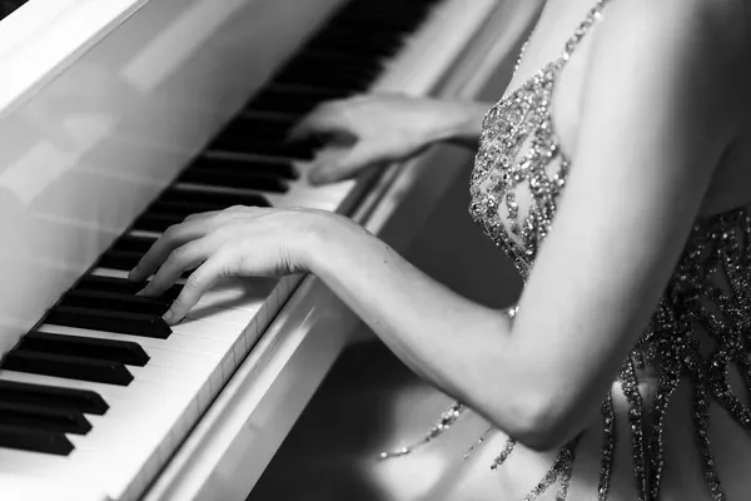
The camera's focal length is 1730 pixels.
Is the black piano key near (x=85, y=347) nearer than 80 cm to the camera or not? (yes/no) no
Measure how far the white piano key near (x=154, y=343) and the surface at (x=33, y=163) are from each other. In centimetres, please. 15.2 cm
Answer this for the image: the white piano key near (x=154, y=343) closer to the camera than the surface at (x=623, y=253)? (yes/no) no
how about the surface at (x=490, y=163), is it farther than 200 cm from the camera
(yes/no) no
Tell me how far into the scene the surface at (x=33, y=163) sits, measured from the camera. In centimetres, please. 119.1 cm
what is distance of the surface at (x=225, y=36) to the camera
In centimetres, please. 145.0 cm
